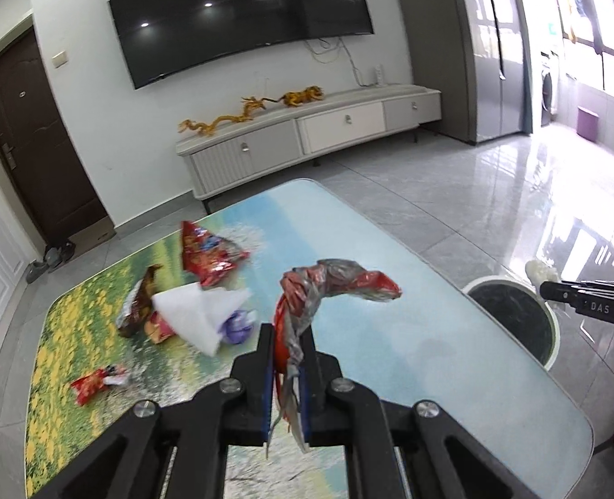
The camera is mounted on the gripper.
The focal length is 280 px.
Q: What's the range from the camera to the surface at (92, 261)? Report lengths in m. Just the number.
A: 1.41
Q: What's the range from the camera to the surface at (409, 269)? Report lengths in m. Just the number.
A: 0.30
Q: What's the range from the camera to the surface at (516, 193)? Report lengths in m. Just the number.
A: 1.17
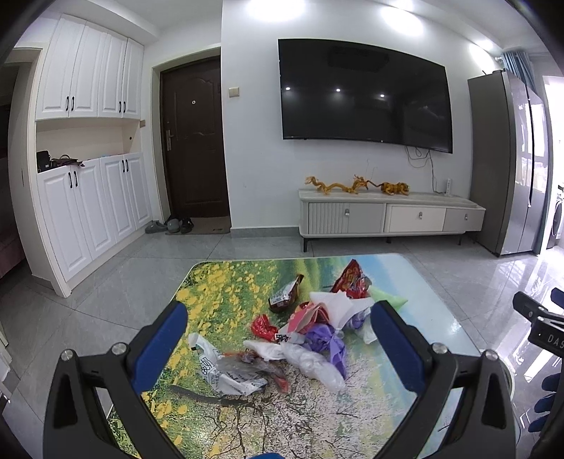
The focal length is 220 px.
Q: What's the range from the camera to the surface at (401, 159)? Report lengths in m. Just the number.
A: 1.61
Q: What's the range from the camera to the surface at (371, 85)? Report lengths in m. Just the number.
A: 1.35
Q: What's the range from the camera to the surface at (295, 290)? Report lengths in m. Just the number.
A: 0.41
